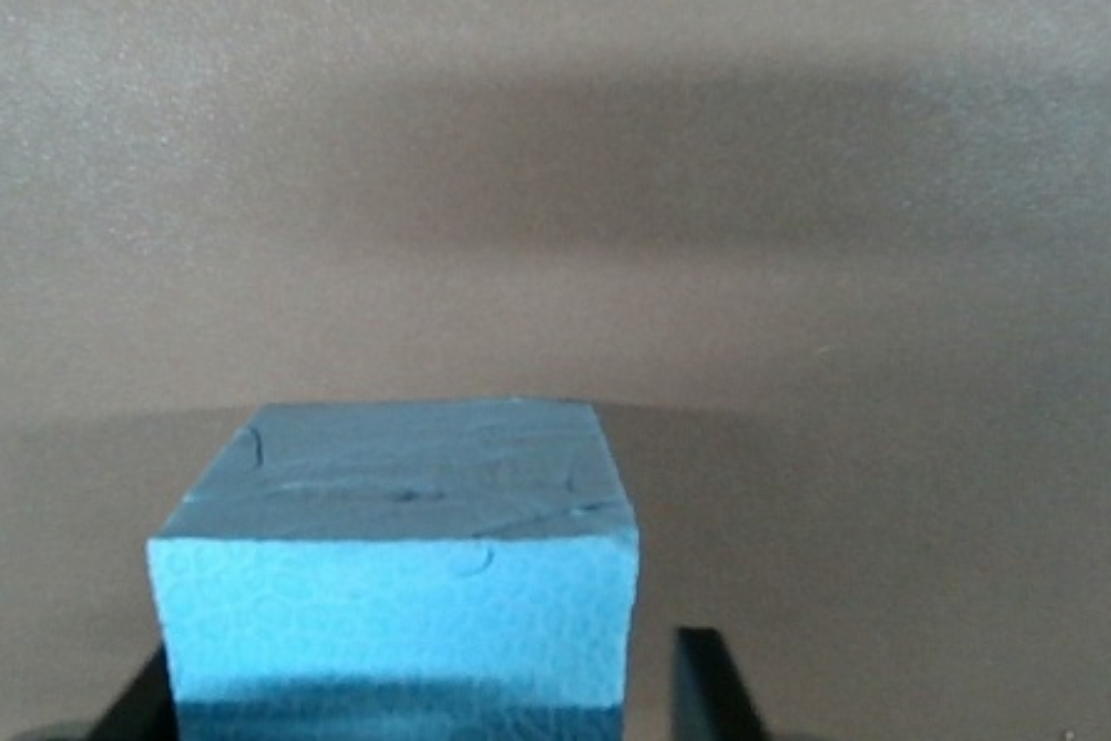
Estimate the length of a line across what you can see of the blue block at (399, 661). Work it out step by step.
Real size: about 5.3 cm
Opposite edges: (170, 661), (625, 661)
Size in pixels = 625 - 170 = 455 px
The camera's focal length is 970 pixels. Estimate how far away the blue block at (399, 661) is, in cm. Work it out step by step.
Distance = focal length * real size / size in pixels = 970 * 5.3 / 455 = 11.3 cm
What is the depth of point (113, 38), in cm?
15.5
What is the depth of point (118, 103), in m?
0.157
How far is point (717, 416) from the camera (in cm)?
17.1
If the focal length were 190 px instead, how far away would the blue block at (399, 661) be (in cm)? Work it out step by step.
Distance = focal length * real size / size in pixels = 190 * 5.3 / 455 = 2.2 cm
